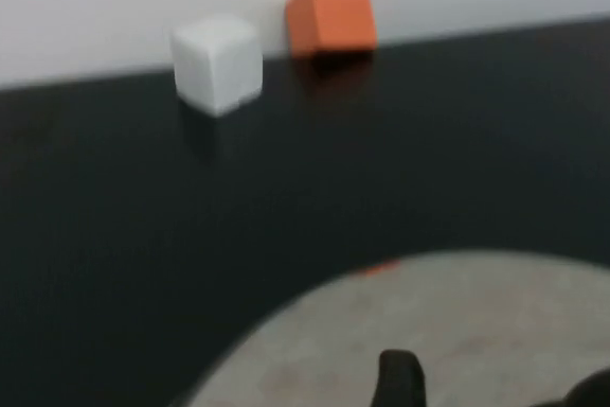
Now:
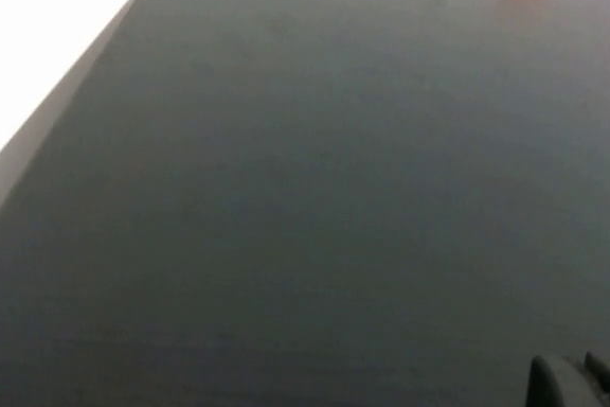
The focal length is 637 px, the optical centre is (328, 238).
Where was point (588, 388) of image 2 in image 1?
on the gripper
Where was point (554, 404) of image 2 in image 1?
on the gripper
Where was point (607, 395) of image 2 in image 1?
on the gripper
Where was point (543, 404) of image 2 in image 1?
on the gripper
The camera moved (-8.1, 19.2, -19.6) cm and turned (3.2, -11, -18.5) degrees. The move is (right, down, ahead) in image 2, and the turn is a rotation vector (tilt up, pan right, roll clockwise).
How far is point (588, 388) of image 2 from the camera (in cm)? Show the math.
In image 1: it moves with the camera, so can't triangulate
Estimated depth ~ 9.5 cm
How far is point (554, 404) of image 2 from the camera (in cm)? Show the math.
In image 1: it moves with the camera, so can't triangulate
Estimated depth ~ 9.6 cm
